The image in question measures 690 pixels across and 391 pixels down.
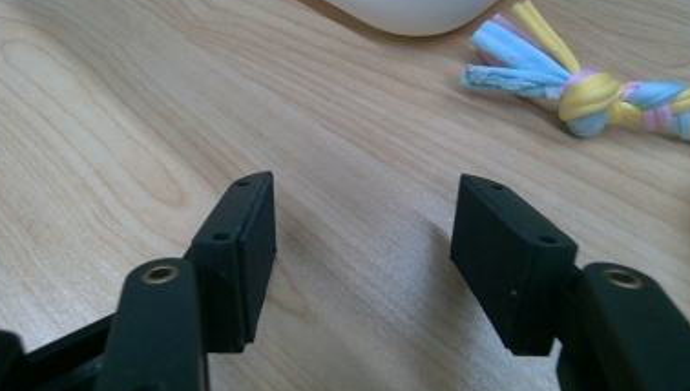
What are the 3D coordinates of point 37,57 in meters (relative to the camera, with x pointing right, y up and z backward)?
(-0.116, 0.052, -0.144)

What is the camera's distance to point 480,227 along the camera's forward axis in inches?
3.31

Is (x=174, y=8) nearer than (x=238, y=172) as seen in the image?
No

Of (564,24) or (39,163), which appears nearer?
(39,163)

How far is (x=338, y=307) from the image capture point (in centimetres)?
10.3

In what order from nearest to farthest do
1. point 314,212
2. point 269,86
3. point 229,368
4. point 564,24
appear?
1. point 229,368
2. point 314,212
3. point 269,86
4. point 564,24

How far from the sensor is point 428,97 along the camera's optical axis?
0.139m

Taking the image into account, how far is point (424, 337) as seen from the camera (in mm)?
101

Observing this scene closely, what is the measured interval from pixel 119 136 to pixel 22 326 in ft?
0.200

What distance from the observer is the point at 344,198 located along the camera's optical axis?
0.119 m

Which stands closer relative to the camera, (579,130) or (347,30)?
(579,130)

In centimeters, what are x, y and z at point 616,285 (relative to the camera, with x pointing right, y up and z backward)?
(4.3, -1.4, -6.4)

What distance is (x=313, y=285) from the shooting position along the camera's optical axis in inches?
4.17

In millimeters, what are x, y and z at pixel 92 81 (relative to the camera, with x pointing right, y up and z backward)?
(-91, 41, -139)

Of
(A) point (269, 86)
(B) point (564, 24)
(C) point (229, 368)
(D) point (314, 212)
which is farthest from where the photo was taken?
(B) point (564, 24)

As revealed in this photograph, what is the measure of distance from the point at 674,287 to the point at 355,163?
9.4cm

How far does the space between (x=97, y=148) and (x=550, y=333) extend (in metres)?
0.134

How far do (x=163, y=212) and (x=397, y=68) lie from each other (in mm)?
94

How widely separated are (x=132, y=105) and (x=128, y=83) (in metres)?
0.011

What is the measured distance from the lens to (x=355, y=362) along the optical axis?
0.319 ft

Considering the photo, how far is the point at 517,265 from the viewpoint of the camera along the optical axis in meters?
0.072

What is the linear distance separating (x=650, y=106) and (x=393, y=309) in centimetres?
9.9

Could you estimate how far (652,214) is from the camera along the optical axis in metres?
0.120
